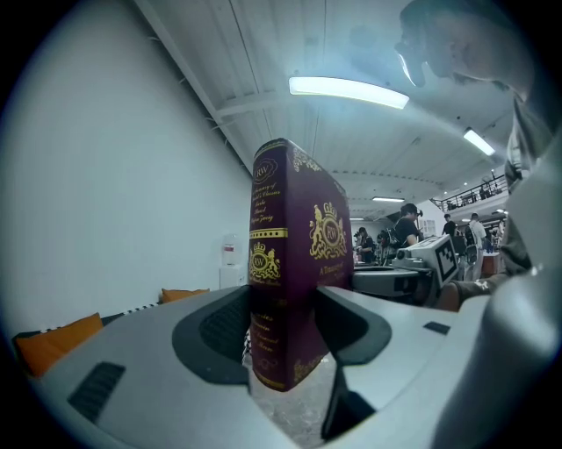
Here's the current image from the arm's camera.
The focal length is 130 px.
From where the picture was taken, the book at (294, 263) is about 8.7 centimetres away.
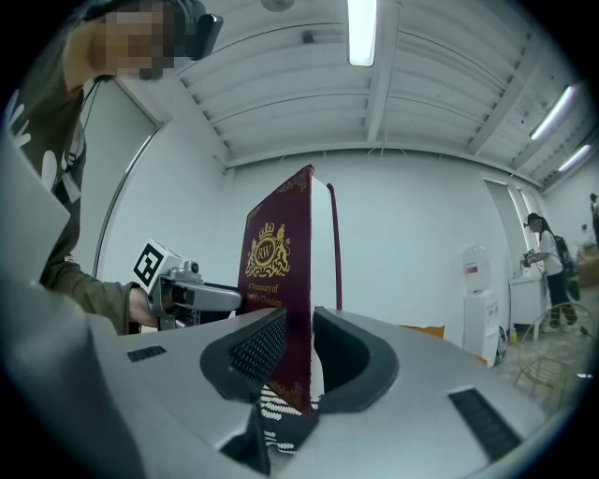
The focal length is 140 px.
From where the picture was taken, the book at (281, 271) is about 12.6 centimetres away.
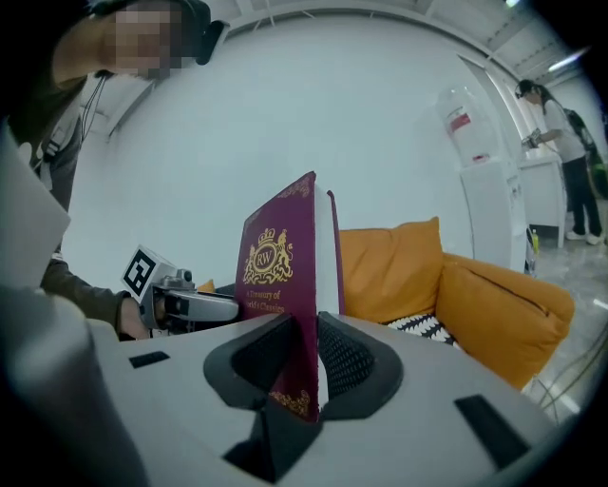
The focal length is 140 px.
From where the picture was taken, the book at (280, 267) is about 13.0 centimetres away.
